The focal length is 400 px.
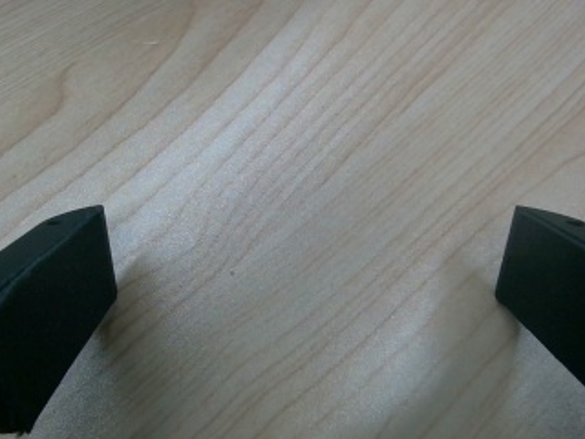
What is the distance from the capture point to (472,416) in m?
0.09

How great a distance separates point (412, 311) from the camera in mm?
94

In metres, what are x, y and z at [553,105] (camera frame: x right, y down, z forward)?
(0.079, -0.035, 0.124)

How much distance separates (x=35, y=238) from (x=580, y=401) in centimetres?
11.4

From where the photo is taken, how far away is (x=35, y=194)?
10.0 cm

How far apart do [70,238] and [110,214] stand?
0.114ft

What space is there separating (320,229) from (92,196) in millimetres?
60

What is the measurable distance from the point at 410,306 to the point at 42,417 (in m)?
0.08

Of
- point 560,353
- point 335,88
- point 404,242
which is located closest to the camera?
point 560,353

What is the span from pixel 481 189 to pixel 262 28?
85mm

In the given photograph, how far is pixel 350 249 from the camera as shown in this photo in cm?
10.0

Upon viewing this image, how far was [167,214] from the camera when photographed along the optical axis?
0.10 m

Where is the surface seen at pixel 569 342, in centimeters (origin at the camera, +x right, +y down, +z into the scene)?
(4.9, 2.2, 7.2)

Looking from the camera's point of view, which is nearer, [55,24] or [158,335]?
[158,335]

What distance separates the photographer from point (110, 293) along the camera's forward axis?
0.09 m

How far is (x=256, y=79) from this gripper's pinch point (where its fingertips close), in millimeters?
53

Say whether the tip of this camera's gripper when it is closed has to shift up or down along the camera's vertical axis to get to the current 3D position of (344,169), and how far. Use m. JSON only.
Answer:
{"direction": "up", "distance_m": 0.020}

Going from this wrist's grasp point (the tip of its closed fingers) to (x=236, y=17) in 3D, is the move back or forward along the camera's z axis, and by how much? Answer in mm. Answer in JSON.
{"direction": "forward", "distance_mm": 20}

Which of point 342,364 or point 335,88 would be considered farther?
point 335,88

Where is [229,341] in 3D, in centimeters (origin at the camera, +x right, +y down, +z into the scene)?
(-1.4, 2.7, 8.8)

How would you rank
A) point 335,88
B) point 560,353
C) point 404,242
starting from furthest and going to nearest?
point 335,88 > point 404,242 > point 560,353

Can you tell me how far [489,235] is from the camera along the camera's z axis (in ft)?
0.34

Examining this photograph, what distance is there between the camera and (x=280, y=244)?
0.10m

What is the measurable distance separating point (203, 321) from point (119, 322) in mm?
19

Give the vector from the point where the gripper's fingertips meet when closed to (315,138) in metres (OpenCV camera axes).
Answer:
(0.002, -0.030, 0.001)

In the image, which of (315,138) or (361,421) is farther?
(315,138)

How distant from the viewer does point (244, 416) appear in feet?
0.27
